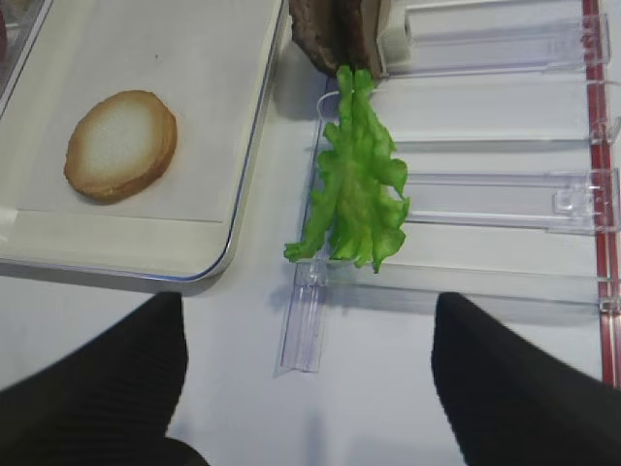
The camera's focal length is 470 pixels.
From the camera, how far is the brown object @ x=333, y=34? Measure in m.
0.308 meters.

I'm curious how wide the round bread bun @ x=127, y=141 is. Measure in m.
0.095 meters.

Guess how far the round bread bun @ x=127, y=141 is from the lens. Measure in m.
0.376 meters.

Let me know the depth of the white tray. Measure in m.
0.405 meters.

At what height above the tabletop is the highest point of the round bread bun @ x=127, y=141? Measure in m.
0.021 meters.

